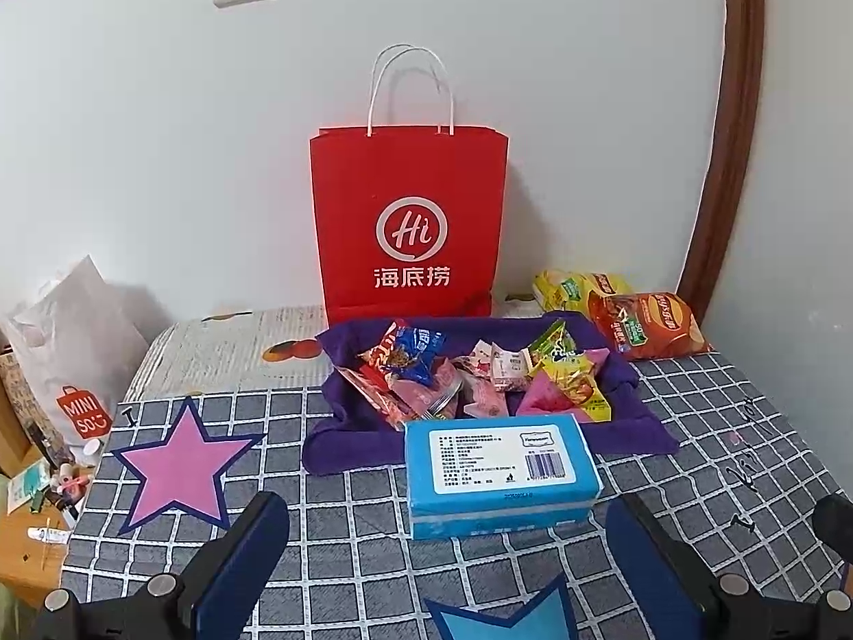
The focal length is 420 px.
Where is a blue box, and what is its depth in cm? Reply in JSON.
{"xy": [498, 475], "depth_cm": 32.5}
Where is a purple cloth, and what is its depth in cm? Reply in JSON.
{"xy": [353, 437], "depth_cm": 37.8}
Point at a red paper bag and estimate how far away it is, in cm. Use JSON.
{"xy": [406, 202], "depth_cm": 45.3}
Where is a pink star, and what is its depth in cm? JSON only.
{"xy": [178, 472], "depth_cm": 36.5}
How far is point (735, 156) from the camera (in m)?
0.561
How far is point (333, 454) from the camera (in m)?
0.381
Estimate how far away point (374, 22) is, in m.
0.394
